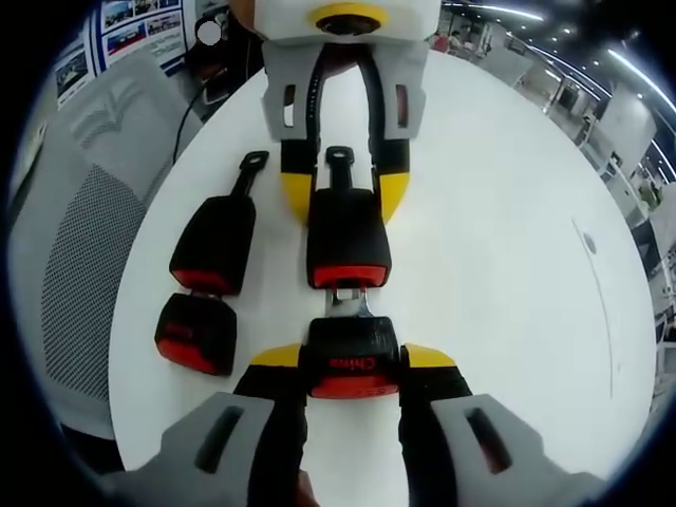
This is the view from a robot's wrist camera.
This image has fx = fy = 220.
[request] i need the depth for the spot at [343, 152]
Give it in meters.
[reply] Roughly 0.205 m from the viewpoint.
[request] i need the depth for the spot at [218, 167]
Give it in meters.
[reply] Roughly 0.210 m from the viewpoint.
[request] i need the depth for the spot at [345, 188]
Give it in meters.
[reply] Roughly 0.164 m from the viewpoint.
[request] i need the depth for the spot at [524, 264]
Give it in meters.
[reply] Roughly 0.172 m from the viewpoint.
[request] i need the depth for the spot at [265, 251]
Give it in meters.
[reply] Roughly 0.160 m from the viewpoint.
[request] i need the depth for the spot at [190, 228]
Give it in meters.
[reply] Roughly 0.129 m from the viewpoint.
